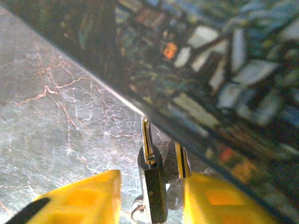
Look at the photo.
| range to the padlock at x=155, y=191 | 0.082 meters |
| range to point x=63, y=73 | 0.141 meters |
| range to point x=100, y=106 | 0.129 meters |
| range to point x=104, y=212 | 0.065 meters |
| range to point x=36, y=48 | 0.149 meters |
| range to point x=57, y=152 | 0.148 meters |
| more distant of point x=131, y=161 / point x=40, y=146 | Point x=40, y=146 |
